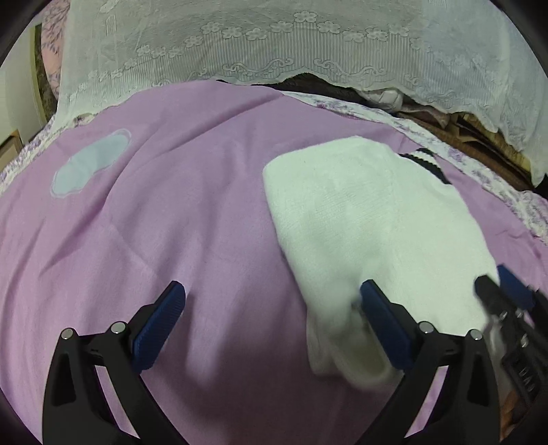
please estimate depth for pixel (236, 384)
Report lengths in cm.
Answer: 8.9 centimeters from the camera.
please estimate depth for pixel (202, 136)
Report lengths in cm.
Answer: 23.7 centimeters from the camera.
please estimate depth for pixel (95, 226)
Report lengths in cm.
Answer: 13.3 centimeters from the camera.
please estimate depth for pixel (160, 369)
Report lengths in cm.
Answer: 8.6 centimeters from the camera.
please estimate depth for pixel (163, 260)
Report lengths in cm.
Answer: 12.9 centimeters from the camera.
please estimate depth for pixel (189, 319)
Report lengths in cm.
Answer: 11.0 centimeters from the camera.
